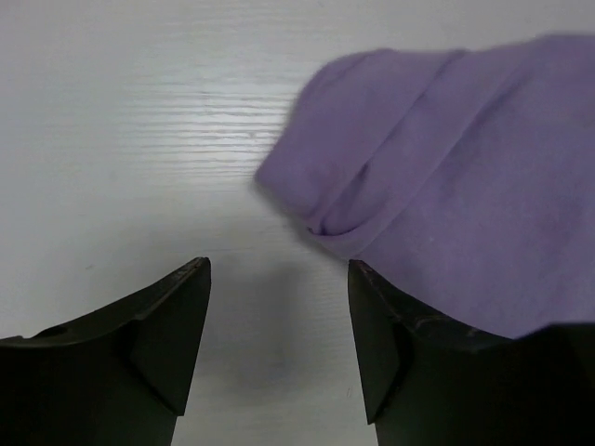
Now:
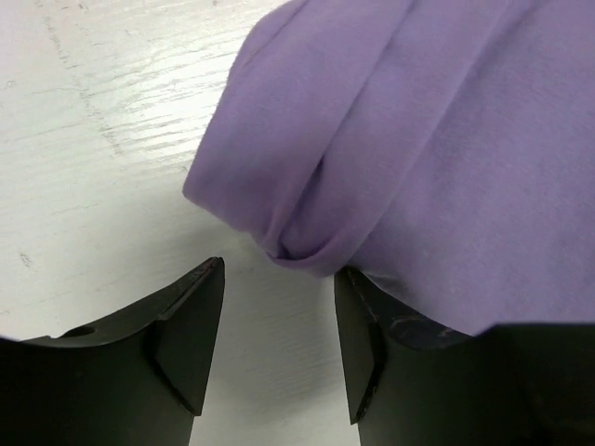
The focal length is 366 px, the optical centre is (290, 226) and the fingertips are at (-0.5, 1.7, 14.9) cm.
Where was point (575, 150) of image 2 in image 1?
[537, 181]
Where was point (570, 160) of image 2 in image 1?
[533, 187]
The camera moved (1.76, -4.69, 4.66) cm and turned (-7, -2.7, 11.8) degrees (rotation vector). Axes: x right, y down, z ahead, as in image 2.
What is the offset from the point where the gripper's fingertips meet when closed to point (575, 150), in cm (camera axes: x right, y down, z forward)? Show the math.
Match in image 1: (537, 181)
Lens distortion: small
Without the rotation = (537, 181) rotated by (7, 2.7, -11.8) degrees = (551, 77)
Disparity in y = 77 - 150 = -73 px
Pixels from centre = 77 - 226 = -149 px
Depth = (focal length * move down - pixels from centre * move ahead) / disparity = (366 * (-4.69) - (-149) * 4.66) / (-73) = (-1716.54 - (-694.34)) / (-73) = -1022.2 / (-73) = 14.0 cm
Right of the camera ~ 11.1 cm
Down from the camera ~ -3.0 cm
From the fingertips = (right, down, depth) - fingertips = (11.1, -3.0, 14.0) - (-0.5, 1.7, 14.9) = (11.6, -4.7, -0.9) cm
Would closing now pinch that exact spot? no
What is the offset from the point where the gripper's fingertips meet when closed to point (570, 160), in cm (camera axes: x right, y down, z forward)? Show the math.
Match in image 1: (533, 187)
Lens distortion: small
Without the rotation = (533, 187) rotated by (7, 2.7, -11.8) degrees = (548, 85)
Disparity in y = 85 - 160 = -75 px
Pixels from centre = 85 - 226 = -141 px
Depth = (focal length * move down - pixels from centre * move ahead) / disparity = (366 * (-4.69) - (-141) * 4.66) / (-75) = (-1716.54 - (-657.06)) / (-75) = -1059.48 / (-75) = 14.1 cm
Right of the camera = (x - centre x) * depth / focal length = (570 - 290) * 14.1 / 366 = 10.8 cm
Down from the camera = (y - centre y) * depth / focal length = (160 - 226) * 14.1 / 366 = -2.5 cm
From the fingertips = (right, down, depth) - fingertips = (10.8, -2.5, 14.1) - (-0.5, 1.7, 14.9) = (11.3, -4.2, -0.8) cm
Would closing now pinch that exact spot? no
